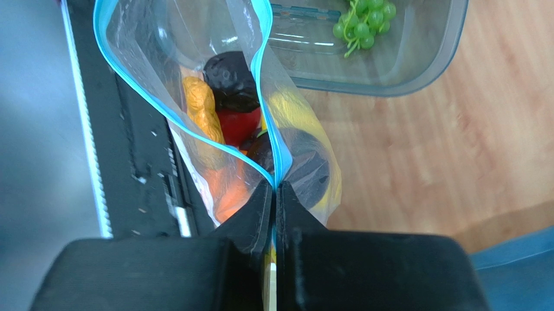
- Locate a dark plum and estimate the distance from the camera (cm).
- 227,74, 25 centimeters
